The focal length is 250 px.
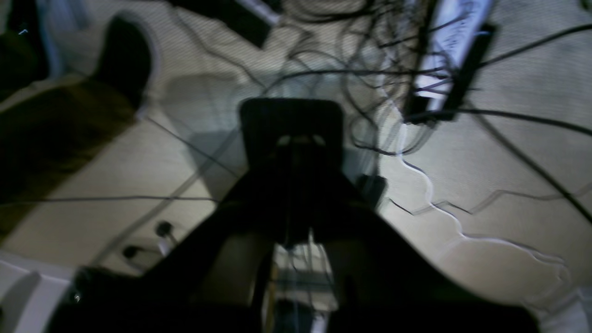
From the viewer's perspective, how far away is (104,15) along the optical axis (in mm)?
532

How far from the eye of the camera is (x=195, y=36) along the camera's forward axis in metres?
0.529

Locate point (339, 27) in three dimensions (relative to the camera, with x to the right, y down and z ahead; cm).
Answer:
(7.3, -26.8, 47.3)

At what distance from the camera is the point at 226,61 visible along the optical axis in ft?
1.808

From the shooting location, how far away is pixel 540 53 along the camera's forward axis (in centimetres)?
43.7

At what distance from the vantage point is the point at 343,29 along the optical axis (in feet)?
1.553

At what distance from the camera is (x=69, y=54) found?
0.607m

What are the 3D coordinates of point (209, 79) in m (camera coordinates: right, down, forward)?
(-0.214, -0.209, 0.586)

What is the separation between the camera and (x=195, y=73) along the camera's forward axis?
0.581 m

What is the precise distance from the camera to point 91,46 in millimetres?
580

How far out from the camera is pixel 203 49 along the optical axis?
0.544 m

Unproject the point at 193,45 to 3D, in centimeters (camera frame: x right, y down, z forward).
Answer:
(-23.3, -26.8, 54.2)
